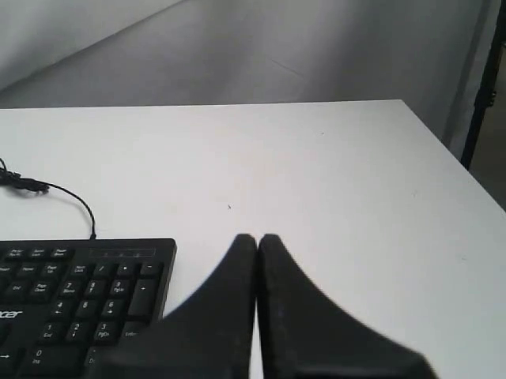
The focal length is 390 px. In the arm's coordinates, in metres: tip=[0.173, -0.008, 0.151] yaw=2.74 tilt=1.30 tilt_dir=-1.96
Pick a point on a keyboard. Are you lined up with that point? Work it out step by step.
Keyboard: at (80, 296)
Spot straight below the gripper: below the image
Offset right in the image ≈ -0.135 m
Offset up in the image ≈ 0.113 m
Image right, in the arm's axes = (cos(yaw), sin(yaw)) = (cos(2.74), sin(2.74)) = (-0.920, 0.391)
Image up, in the arm's axes = (-sin(yaw), cos(yaw)) = (-0.391, -0.920)
Move = offset right × image right + offset up × image up = -0.135 × (-0.920, 0.391) + 0.113 × (-0.391, -0.920) = (0.080, -0.157) m
Goal = tip + move = (0.173, -0.008) + (0.080, -0.157) = (0.253, -0.165) m
Length of the move = √(0.080² + (-0.157)²) = 0.176 m
Lined up (within 0.02 m)? 0.176 ≥ 0.02, so no
